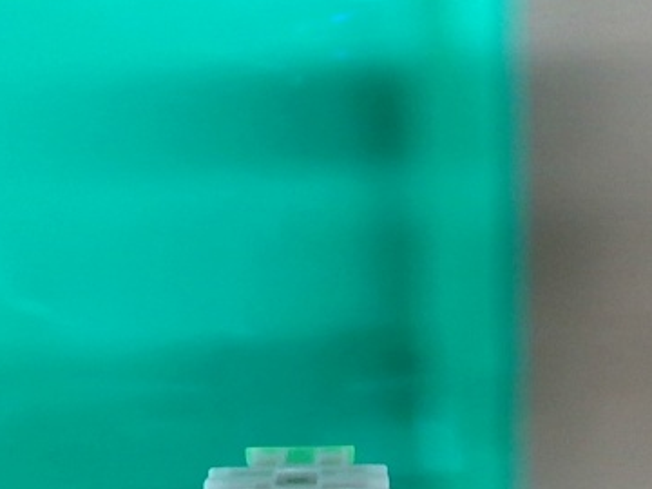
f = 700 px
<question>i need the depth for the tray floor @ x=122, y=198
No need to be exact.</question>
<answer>24 centimetres.</answer>
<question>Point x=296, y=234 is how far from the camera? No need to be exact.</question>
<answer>24 centimetres.</answer>
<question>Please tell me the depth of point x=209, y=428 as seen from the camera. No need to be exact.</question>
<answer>27 centimetres.</answer>
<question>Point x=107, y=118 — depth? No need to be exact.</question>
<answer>23 centimetres.</answer>
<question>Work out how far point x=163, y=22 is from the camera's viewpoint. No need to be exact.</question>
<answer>21 centimetres.</answer>
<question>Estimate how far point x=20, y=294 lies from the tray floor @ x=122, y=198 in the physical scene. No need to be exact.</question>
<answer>5 centimetres.</answer>
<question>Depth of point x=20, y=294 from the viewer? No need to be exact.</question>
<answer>25 centimetres.</answer>
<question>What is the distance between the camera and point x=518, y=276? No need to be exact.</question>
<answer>24 centimetres.</answer>
